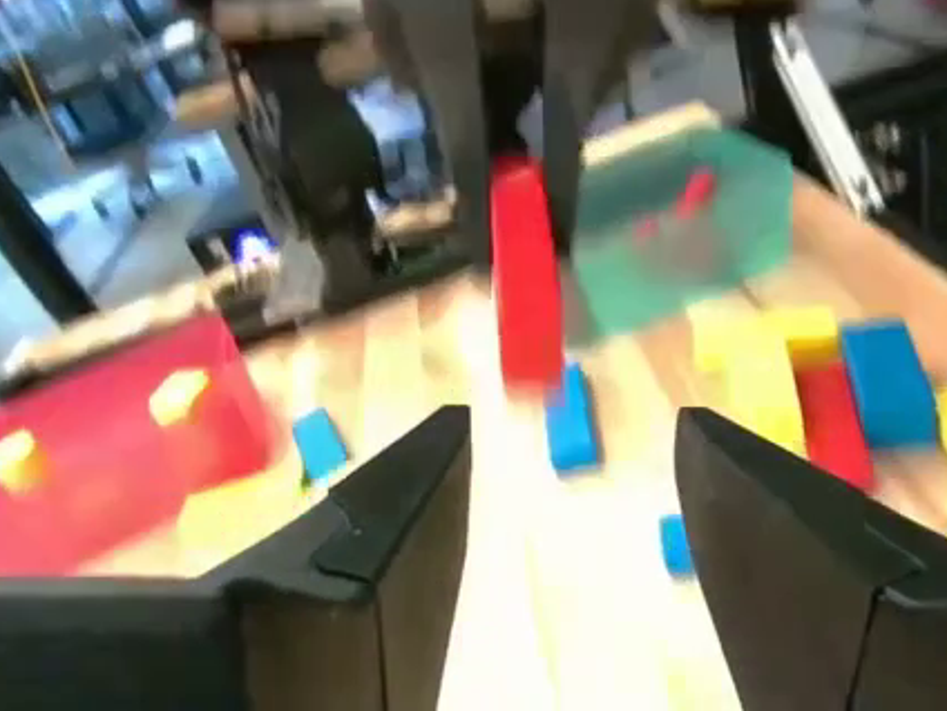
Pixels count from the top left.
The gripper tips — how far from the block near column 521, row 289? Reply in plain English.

The straight-line distance between the gripper tips and the block near column 521, row 289 is 0.056 metres.

